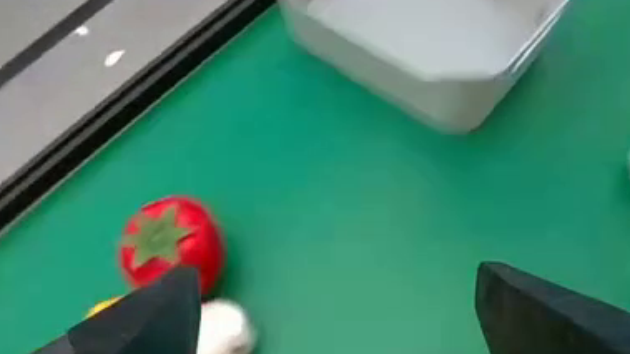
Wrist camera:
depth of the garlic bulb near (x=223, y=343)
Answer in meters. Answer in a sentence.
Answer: The depth is 0.318m.
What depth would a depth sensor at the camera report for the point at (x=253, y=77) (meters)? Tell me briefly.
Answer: 0.445m.
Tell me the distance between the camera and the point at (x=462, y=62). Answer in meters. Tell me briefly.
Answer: Depth: 0.427m.
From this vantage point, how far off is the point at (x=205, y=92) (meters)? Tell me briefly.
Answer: Somewhere near 0.444m.
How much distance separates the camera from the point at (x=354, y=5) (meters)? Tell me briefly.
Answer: 0.462m from the camera.
